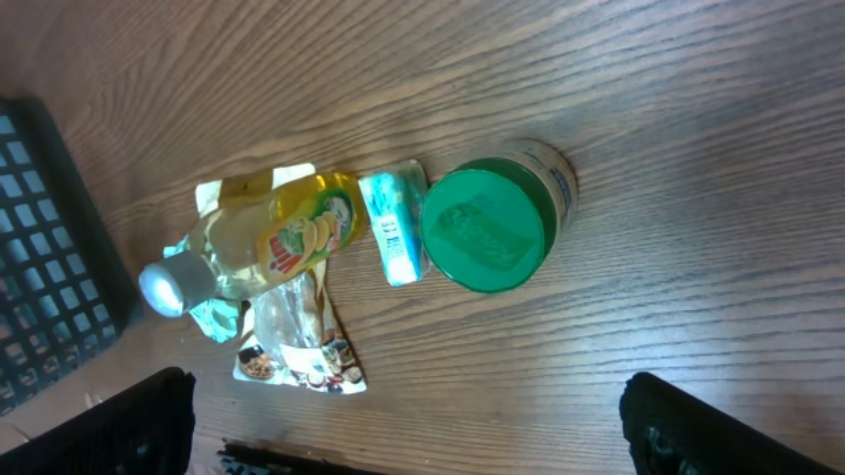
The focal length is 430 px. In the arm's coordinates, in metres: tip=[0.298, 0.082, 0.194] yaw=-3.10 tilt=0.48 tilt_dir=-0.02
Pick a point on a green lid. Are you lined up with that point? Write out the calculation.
Green lid: at (489, 222)
Spot straight below the gripper: (546, 216)
Error right in the picture ≈ -0.025 m
Error up in the picture ≈ -0.005 m
Picture right, in the arm's axes = (cos(yaw), sin(yaw)) = (cos(-3.10), sin(-3.10)) = (-0.999, -0.042)
Picture up, in the arm's axes = (-sin(yaw), cos(yaw)) = (0.042, -0.999)
Move = error right × picture right + error up × picture up = -0.025 × (-0.999, -0.042) + (-0.005) × (0.042, -0.999) = (0.025, 0.006) m
Target = tip + move = (0.298, 0.082) + (0.025, 0.006) = (0.323, 0.088) m
Distance to move = √(0.025² + 0.006²) = 0.026 m
Lined up (within 0.02 m)? 0.026 ≥ 0.02, so no
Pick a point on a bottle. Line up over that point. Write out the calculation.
Bottle: at (256, 242)
Spot straight below the gripper: (546, 216)
Error right in the picture ≈ -0.159 m
Error up in the picture ≈ -0.034 m
Picture right, in the arm's axes = (cos(yaw), sin(yaw)) = (cos(-3.10), sin(-3.10)) = (-0.999, -0.042)
Picture up, in the arm's axes = (-sin(yaw), cos(yaw)) = (0.042, -0.999)
Move = error right × picture right + error up × picture up = -0.159 × (-0.999, -0.042) + (-0.034) × (0.042, -0.999) = (0.157, 0.041) m
Target = tip + move = (0.298, 0.082) + (0.157, 0.041) = (0.455, 0.123) m
Distance to move = √(0.157² + 0.041²) = 0.162 m
Already lined up (within 0.02 m)? 0.162 ≥ 0.02, so no
